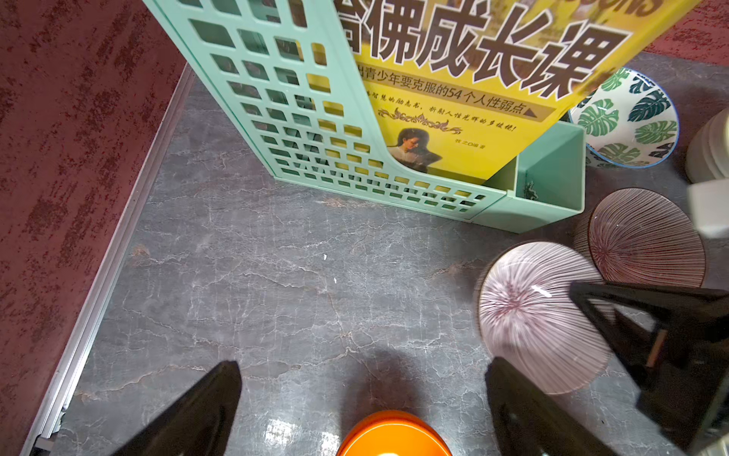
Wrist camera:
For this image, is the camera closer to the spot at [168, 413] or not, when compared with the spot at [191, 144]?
yes
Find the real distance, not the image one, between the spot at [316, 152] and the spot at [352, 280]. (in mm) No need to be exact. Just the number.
141
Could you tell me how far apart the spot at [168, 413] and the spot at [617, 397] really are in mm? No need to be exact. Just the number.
411
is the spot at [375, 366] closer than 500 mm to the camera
yes
